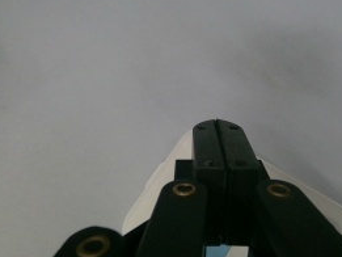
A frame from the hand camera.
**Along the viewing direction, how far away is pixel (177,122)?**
18.4 cm.

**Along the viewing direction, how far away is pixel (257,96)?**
17.8 cm.

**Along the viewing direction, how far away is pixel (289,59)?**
18.3 cm.

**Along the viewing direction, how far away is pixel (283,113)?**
17.1 cm.

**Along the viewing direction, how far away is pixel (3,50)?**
24.4 cm.

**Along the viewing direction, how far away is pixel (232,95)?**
18.3 cm.

